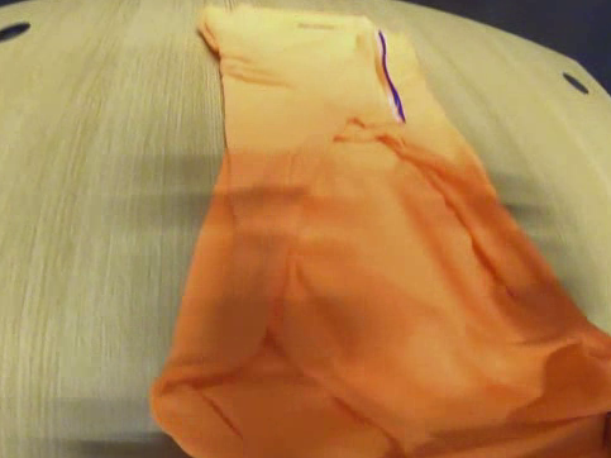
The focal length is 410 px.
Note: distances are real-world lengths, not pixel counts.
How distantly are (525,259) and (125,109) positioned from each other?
13.16 inches

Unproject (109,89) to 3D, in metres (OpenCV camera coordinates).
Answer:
(-0.170, -0.154, 0.321)

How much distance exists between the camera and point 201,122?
30.3cm

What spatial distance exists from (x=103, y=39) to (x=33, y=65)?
84mm

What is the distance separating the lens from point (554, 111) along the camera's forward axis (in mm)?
446

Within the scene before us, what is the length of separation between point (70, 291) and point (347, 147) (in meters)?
0.218

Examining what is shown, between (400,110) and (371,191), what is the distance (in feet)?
0.390

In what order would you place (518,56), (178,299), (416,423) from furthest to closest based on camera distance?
1. (518,56)
2. (178,299)
3. (416,423)

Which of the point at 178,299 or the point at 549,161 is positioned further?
the point at 549,161

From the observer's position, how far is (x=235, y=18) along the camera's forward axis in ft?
1.328

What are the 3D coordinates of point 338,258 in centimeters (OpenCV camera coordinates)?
(1.9, 1.9, 22.8)

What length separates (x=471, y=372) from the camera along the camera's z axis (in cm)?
19.5

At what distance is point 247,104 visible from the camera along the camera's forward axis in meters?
0.312

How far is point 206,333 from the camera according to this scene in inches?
7.40

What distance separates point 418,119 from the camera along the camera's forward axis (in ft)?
1.095

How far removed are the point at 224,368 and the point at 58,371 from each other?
3.77 inches

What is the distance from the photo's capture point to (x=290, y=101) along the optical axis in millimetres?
320

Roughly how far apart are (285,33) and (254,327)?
356 mm

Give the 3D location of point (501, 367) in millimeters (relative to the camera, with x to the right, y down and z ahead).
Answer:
(115, 82, 199)

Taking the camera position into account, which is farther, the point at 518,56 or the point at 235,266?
the point at 518,56

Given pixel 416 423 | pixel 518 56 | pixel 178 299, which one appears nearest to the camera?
pixel 416 423

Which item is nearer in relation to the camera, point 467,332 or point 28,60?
point 467,332

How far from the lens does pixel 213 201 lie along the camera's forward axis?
0.817 ft
